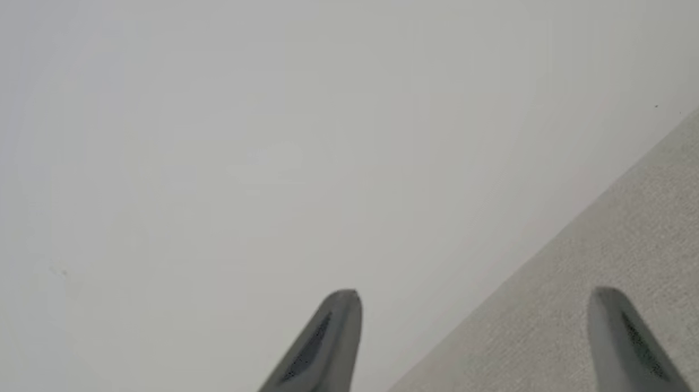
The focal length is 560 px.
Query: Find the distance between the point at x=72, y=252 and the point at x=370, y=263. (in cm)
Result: My estimate is 35.0 cm.
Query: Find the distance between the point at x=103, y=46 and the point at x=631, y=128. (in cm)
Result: My estimate is 53.8 cm.
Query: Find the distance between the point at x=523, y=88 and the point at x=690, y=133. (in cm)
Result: My estimate is 21.4 cm.
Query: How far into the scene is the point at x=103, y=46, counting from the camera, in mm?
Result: It's roughly 615 mm from the lens.
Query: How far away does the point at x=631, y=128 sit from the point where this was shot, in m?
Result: Around 0.526 m.
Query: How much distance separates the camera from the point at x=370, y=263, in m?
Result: Around 0.650 m.
